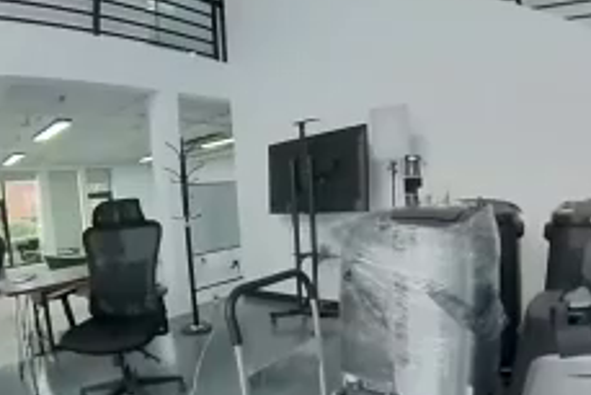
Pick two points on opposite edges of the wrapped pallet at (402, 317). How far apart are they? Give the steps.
Actual size ≈ 71.2 cm
Edges: (341, 317), (504, 317)
Size in the image = 504 − 341 = 163 px
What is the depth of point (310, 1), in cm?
343.1
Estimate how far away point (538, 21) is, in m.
2.209
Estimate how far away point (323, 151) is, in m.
3.191
